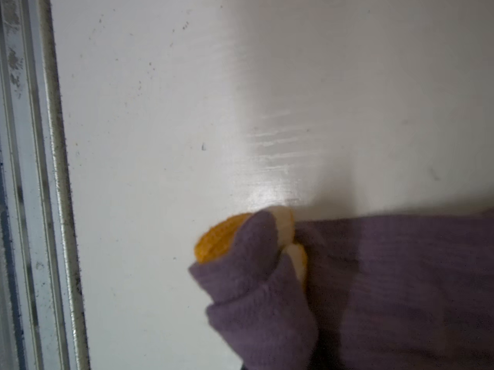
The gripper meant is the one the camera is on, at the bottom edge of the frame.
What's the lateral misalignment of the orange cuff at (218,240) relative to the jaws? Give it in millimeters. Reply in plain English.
It's 16 mm to the left.

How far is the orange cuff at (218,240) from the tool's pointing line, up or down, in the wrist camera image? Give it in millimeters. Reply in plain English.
Approximately 46 mm up.

